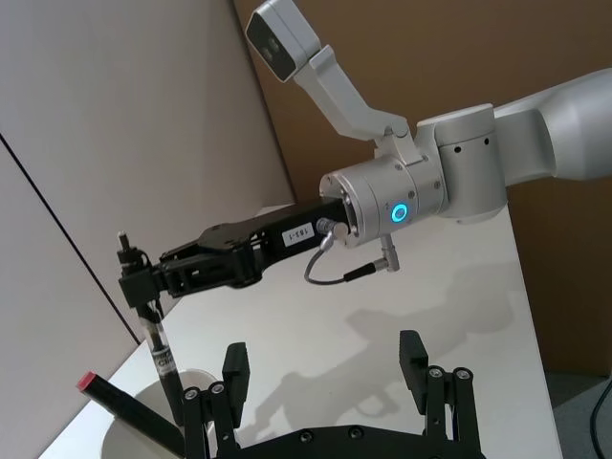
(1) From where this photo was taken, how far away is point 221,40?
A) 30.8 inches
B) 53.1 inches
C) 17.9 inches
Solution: A) 30.8 inches
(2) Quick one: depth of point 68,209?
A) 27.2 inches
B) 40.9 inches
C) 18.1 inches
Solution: C) 18.1 inches
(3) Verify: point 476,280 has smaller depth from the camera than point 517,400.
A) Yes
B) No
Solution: B) No
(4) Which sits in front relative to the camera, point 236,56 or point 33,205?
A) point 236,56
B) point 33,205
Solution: B) point 33,205
